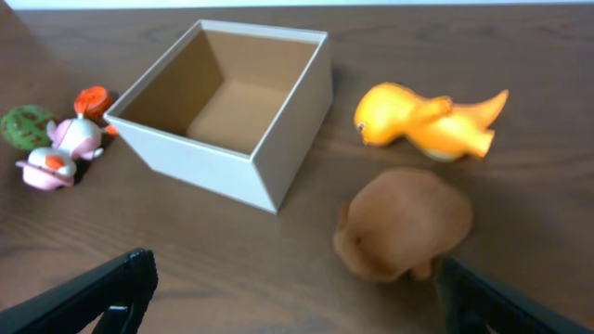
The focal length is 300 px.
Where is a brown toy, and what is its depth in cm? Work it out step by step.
Position in the image: (405, 223)
Edge pixels: (356, 275), (441, 181)
Size in the image = √((441 - 356)² + (275 - 181)²) = 127 px
Real size ≈ 10.3 cm
Depth = focal length × real size / size in the image = 300 × 10.3 / 127 = 24.3 cm
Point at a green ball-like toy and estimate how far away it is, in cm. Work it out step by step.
Position in the image: (23, 123)
Edge pixels: (23, 150), (29, 105)
Size in the image = √((29 - 23)² + (150 - 105)²) = 45 px
Real size ≈ 6.4 cm
Depth = focal length × real size / size in the image = 300 × 6.4 / 45 = 42.7 cm
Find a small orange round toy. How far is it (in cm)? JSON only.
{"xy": [94, 101], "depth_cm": 46.2}
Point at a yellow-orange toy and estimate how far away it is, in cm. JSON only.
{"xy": [444, 126], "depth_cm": 29.2}
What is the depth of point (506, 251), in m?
0.274
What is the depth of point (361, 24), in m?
0.505
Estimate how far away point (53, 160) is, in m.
0.375
